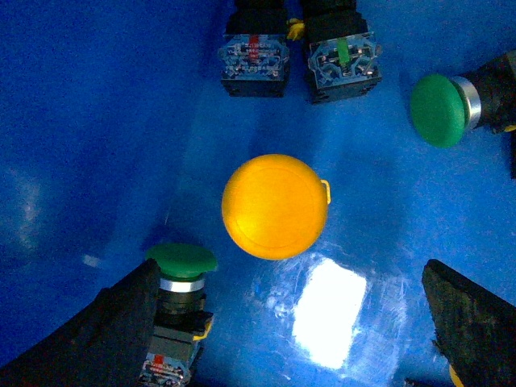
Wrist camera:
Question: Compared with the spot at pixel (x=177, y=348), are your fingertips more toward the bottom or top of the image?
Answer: The fingertips are closer to the top edge than the spot at pixel (x=177, y=348).

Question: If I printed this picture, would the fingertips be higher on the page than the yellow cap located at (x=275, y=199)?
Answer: No.

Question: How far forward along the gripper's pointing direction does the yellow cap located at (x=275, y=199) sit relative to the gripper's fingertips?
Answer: Something like 0.012 metres.

